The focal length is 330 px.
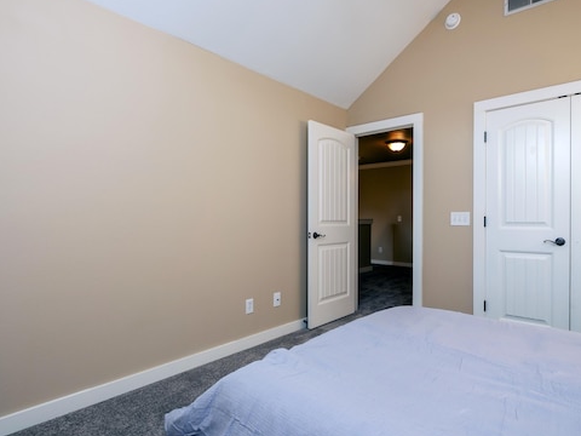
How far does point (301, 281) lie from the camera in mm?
3303

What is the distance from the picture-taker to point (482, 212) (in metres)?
2.76

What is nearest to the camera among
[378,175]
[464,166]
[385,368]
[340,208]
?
[385,368]

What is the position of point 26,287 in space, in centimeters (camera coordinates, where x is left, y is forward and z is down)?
(137, 185, 37)

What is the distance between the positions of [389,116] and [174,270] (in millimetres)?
2526

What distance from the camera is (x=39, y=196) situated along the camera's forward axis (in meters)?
1.89

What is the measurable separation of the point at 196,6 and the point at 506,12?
98.4 inches

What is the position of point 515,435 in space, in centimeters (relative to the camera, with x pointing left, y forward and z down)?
(-53, 72, 51)

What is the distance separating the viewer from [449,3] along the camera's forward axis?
300 cm

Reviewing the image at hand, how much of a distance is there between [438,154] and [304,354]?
2516mm

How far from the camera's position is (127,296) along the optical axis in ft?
7.16

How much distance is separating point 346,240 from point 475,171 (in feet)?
4.70

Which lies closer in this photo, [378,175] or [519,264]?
[519,264]

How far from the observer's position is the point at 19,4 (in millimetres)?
1853

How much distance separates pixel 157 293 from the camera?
2.31 m

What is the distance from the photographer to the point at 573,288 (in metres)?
2.35

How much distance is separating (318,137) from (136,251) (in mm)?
1922

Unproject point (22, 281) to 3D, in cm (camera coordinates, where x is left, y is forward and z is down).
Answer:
(138, 184, 33)

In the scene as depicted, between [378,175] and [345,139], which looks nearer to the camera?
[345,139]

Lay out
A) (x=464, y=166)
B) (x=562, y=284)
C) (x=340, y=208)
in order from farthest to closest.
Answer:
(x=340, y=208), (x=464, y=166), (x=562, y=284)

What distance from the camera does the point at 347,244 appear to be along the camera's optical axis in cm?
360

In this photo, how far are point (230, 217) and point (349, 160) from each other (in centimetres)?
157

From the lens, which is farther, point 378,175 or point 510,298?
point 378,175
